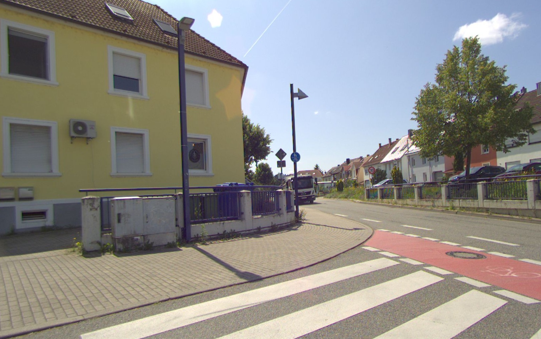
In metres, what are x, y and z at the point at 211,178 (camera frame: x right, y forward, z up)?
(-2.74, 16.49, -0.42)

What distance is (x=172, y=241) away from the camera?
8.58 metres

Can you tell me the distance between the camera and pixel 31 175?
11.8 meters

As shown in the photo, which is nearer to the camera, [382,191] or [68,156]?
[68,156]

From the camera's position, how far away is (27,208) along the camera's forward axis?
462 inches

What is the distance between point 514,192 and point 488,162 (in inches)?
1333

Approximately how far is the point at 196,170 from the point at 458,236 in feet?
35.6

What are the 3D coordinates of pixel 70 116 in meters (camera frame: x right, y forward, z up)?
(-6.83, 12.27, 1.72)

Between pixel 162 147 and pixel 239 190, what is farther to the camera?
pixel 162 147

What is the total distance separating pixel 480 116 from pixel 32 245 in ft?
65.3

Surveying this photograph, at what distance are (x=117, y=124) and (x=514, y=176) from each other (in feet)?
55.4

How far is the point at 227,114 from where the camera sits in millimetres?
17347

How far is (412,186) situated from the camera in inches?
853

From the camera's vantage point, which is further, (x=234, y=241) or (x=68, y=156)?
(x=68, y=156)

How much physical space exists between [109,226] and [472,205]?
16.1 meters

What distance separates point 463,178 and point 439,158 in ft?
123

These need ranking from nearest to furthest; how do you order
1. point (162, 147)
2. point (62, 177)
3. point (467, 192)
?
point (62, 177) < point (162, 147) < point (467, 192)

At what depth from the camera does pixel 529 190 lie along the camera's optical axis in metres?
13.9

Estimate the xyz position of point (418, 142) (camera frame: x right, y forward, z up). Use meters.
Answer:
(9.27, 21.70, 1.62)

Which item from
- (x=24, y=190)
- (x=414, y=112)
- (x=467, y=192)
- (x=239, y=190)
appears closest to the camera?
(x=239, y=190)

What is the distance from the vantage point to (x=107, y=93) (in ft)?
44.9

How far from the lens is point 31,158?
12016mm

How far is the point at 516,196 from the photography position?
49.1ft
